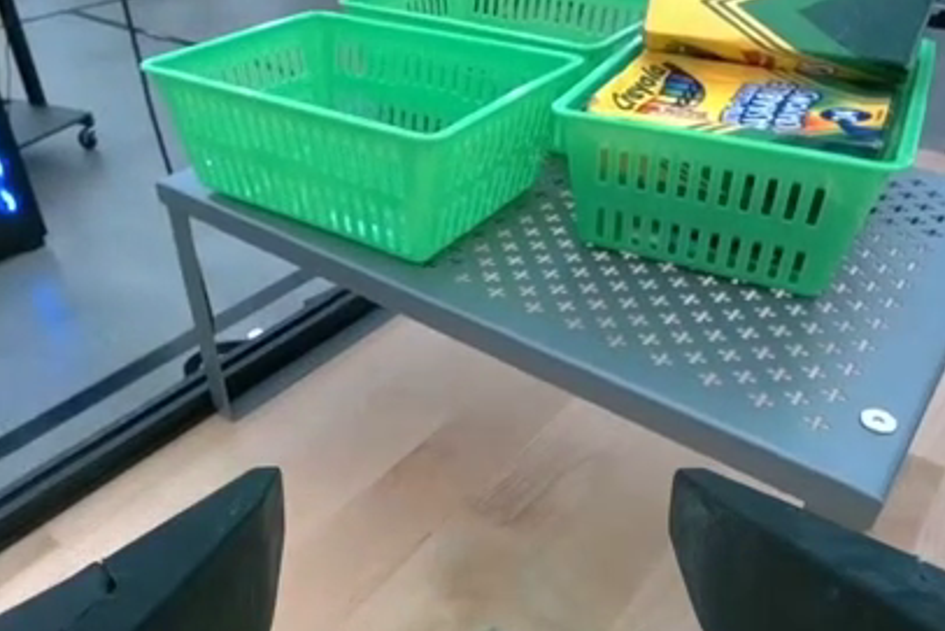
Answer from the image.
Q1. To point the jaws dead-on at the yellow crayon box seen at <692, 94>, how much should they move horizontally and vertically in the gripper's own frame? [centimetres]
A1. right by 9.9; up by 5.4

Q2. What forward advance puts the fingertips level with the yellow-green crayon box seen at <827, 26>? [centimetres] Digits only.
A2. 20.1

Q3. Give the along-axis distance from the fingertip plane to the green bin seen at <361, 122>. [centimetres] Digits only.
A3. 17.0

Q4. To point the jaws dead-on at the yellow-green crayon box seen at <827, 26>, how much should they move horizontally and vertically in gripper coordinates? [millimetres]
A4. right by 140; up by 77

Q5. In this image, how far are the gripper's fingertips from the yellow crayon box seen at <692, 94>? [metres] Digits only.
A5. 0.241

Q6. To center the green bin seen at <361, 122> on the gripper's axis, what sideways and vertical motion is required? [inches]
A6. left by 1.1; up by 1.8

